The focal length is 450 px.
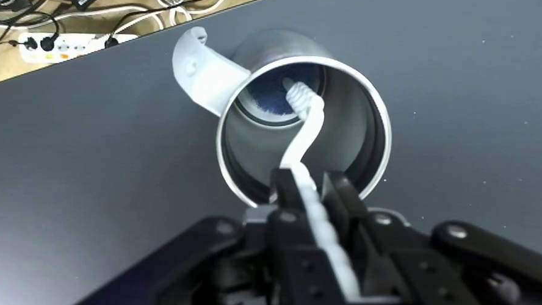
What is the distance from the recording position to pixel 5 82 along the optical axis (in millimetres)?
430

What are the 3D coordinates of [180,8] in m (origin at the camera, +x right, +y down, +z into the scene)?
(-0.231, -0.367, 1.121)

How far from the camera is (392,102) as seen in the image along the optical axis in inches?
17.84

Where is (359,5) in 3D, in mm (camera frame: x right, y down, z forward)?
(81, -137, 426)

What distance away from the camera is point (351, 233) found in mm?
139

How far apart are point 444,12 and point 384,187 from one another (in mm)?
178

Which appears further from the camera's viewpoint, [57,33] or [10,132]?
[57,33]

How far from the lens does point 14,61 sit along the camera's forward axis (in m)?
1.145

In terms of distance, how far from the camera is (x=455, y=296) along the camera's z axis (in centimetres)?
9.3

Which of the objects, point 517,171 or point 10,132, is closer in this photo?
point 10,132

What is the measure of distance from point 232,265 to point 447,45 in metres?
0.390

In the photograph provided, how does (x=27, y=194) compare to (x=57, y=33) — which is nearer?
(x=27, y=194)

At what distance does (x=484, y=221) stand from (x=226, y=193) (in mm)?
272

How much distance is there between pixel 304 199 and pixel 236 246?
43 mm

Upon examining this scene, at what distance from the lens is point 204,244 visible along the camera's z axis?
0.365 ft

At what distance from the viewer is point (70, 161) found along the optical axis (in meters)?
0.456

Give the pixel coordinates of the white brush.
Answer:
(306, 137)

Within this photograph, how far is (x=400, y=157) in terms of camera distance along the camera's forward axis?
470 mm
